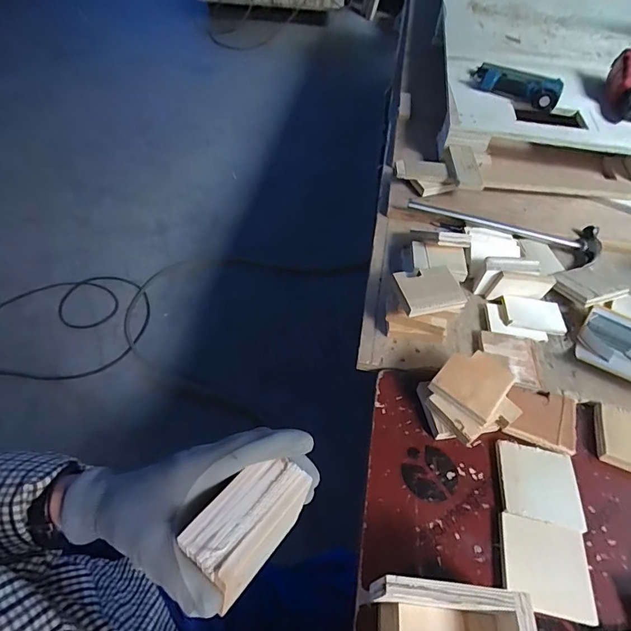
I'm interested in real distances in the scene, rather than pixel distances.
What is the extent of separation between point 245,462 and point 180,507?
53mm

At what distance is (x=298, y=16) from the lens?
2.176 metres

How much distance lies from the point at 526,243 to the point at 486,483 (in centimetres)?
45.1

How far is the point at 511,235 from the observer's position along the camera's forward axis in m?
0.758

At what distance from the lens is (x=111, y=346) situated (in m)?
1.290

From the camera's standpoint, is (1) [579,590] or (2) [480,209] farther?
(2) [480,209]

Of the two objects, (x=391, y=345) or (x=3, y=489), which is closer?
(x=3, y=489)

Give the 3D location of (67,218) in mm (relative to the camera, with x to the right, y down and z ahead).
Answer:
(-924, -362, 1543)

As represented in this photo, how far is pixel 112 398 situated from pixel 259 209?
2.922 feet

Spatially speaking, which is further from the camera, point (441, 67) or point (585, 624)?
point (441, 67)

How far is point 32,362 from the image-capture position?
1217 mm

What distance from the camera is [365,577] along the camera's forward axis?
443 mm

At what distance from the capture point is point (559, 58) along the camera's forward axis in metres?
1.077

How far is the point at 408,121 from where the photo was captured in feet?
3.367

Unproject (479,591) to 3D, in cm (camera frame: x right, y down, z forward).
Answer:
(14.3, 24.0, 36.0)

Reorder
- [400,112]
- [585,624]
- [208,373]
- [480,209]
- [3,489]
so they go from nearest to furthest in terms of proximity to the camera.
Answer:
[3,489] → [585,624] → [480,209] → [400,112] → [208,373]

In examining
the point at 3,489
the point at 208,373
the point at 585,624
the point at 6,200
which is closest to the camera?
the point at 3,489

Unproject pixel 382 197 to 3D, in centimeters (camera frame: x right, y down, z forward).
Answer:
(14.2, -24.8, 87.0)

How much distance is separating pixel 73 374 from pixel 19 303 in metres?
0.309

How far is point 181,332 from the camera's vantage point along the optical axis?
134.3 centimetres

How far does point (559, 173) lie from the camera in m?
0.903

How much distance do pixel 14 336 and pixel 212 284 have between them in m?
0.605

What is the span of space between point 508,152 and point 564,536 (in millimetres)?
799
